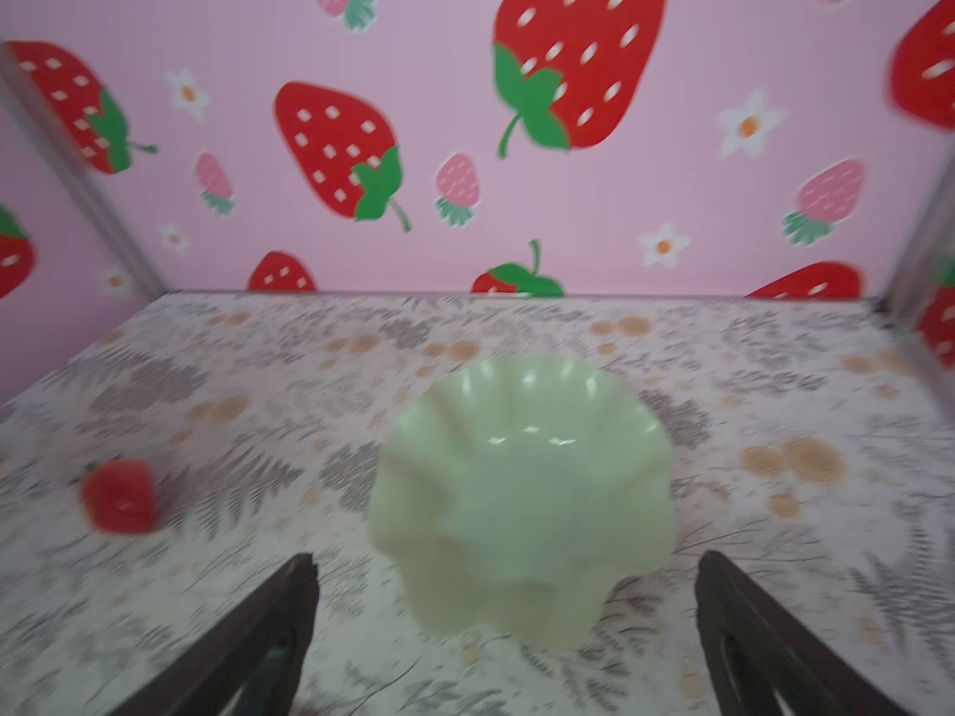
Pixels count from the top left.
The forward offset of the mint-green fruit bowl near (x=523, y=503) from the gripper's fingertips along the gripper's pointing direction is 187 mm.
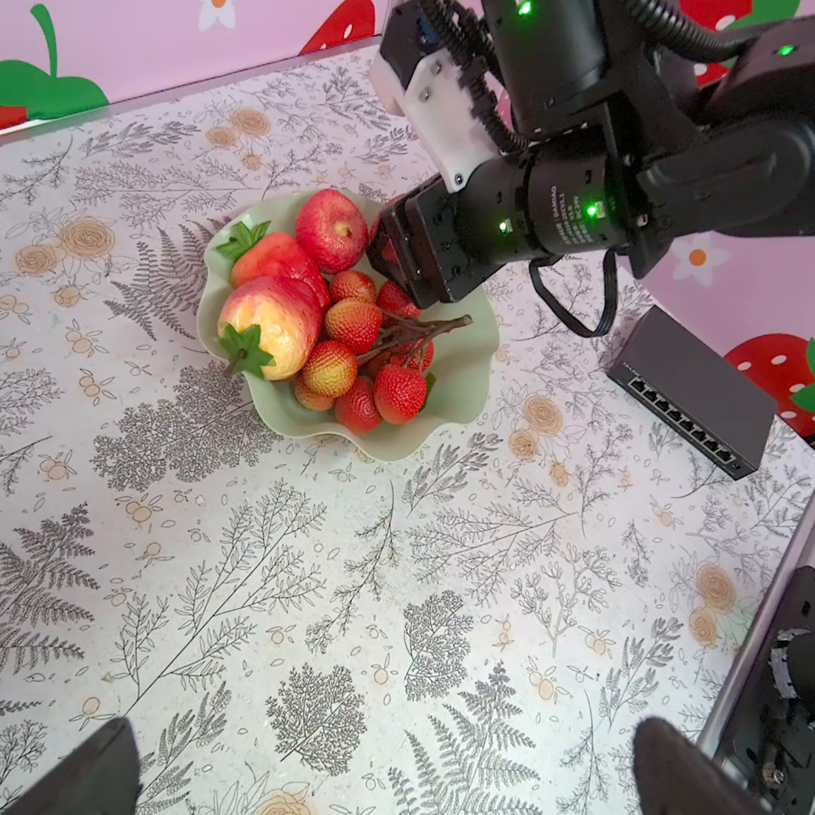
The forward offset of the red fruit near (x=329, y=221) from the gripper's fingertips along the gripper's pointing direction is 329 mm.
